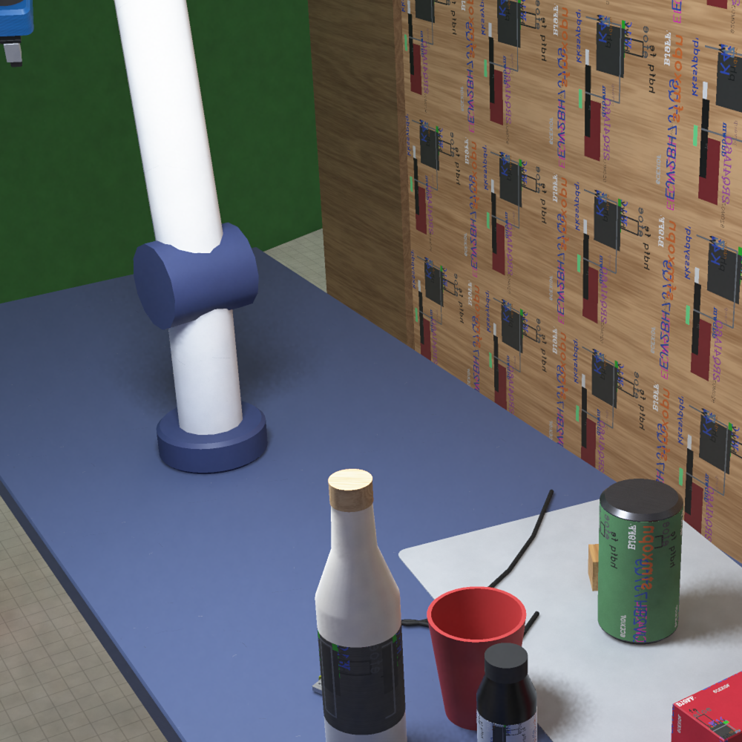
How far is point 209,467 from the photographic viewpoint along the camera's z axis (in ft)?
4.956

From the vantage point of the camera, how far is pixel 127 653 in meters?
1.235

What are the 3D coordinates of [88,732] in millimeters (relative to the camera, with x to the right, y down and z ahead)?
(-478, 613, 2514)

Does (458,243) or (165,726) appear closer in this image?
(165,726)

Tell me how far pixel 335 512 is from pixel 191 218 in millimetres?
514

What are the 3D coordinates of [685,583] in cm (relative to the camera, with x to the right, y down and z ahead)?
(27.3, 18.5, 128.8)

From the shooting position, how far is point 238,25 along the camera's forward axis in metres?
4.383

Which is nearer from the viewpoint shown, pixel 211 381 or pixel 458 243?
pixel 211 381

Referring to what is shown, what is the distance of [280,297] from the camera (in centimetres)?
196.3

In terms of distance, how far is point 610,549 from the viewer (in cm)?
118.4

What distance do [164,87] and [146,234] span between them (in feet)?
9.690

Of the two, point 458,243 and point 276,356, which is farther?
point 458,243

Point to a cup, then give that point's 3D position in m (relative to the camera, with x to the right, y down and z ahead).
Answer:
(467, 655), at (0.070, 0.208, 1.083)

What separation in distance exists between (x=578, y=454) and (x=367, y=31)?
6.267 feet

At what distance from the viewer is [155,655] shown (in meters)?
1.230

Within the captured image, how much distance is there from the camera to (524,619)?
109.7cm

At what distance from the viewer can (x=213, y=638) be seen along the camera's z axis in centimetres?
124.9

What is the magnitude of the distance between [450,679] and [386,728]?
69 millimetres
